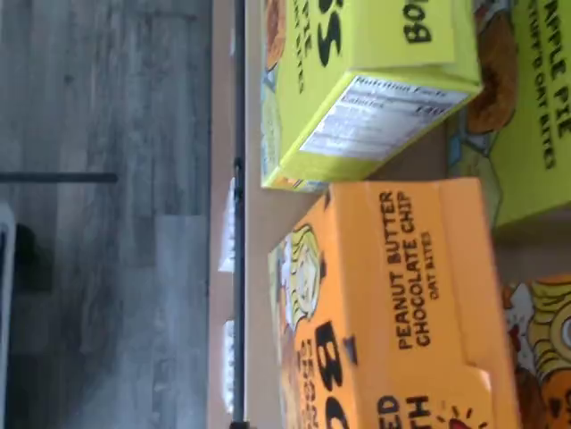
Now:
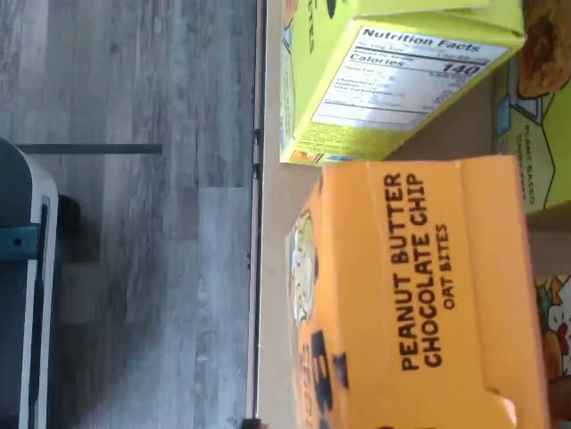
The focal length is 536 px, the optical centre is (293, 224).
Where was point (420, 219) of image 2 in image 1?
[409, 228]
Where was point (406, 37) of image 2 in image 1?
[389, 85]
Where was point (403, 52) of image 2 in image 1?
[385, 96]
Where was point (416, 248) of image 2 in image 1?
[406, 250]
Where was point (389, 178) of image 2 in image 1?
[383, 195]
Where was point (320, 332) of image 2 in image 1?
[328, 322]
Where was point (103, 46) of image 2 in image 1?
[58, 75]
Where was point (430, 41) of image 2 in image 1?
[408, 88]
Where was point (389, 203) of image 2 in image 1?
[384, 215]
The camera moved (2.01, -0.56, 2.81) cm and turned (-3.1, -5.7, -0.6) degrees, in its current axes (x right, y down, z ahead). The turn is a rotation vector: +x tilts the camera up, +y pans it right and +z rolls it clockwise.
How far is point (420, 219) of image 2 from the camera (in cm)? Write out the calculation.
Match in image 1: (409, 228)
Lens distortion: small
Without the rotation = (409, 228) rotated by (3.1, 5.7, 0.6) degrees = (467, 200)
Shift in x = 467 - 420 = 47 px
Pixels from centre = 467 - 293 = 174 px
Depth = (focal length * move right - pixels from centre * move ahead) / shift = (536 * 2.01 - 174 * 2.81) / 47 = (1077.36 - 488.94) / 47 = 588.42 / 47 = 12.5 cm
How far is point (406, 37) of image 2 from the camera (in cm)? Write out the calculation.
Match in image 1: (389, 85)
Lens distortion: small
Without the rotation = (389, 85) rotated by (3.1, 5.7, 0.6) degrees = (449, 51)
Shift in x = 449 - 406 = 43 px
Pixels from centre = 449 - 293 = 156 px
Depth = (focal length * move right - pixels from centre * move ahead) / shift = (536 * 2.01 - 156 * 2.81) / 43 = (1077.36 - 438.36) / 43 = 639 / 43 = 14.9 cm
